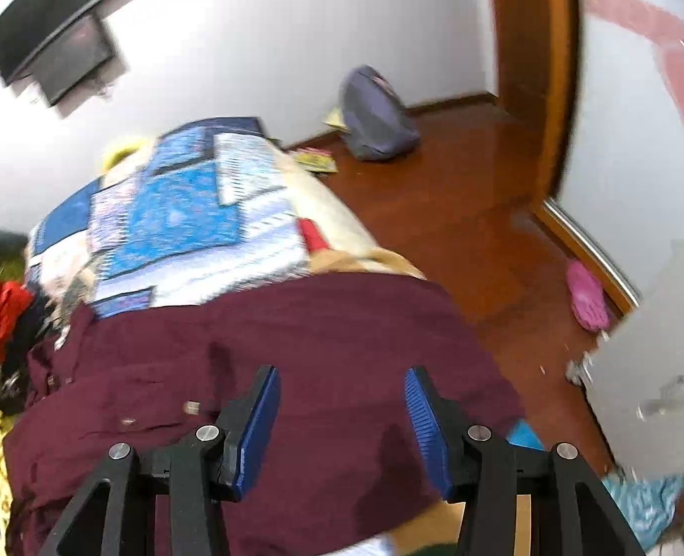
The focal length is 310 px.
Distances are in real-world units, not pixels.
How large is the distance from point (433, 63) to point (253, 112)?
94.4 cm

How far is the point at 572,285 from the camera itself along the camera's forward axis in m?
0.710

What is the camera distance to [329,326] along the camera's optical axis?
262 mm

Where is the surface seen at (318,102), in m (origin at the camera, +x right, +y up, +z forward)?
(-0.111, 0.842, 1.301)

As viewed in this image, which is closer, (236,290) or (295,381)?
(295,381)

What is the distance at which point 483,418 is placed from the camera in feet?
0.645

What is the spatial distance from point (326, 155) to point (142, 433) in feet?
4.532

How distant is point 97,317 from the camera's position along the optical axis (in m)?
0.333

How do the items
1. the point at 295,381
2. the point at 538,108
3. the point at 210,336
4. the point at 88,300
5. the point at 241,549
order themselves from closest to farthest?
1. the point at 241,549
2. the point at 295,381
3. the point at 210,336
4. the point at 88,300
5. the point at 538,108

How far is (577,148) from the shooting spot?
1.982 ft

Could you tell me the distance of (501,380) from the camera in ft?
0.720

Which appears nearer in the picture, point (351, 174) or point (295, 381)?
point (295, 381)

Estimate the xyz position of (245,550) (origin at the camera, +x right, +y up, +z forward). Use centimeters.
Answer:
(-6.6, -18.3, 14.1)

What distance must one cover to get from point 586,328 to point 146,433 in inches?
36.92

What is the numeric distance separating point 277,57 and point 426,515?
149.2 cm

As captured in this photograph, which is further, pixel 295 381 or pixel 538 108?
pixel 538 108

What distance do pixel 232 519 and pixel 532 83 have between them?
1.829 metres

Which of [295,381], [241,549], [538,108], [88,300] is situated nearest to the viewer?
[241,549]

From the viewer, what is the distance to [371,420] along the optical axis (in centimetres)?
20.0

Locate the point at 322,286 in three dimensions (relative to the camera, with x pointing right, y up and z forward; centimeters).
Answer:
(-1.8, -0.8, 29.3)

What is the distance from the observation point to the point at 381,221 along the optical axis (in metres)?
1.054

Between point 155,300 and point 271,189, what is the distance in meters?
0.266

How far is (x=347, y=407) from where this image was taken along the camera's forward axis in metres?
0.210
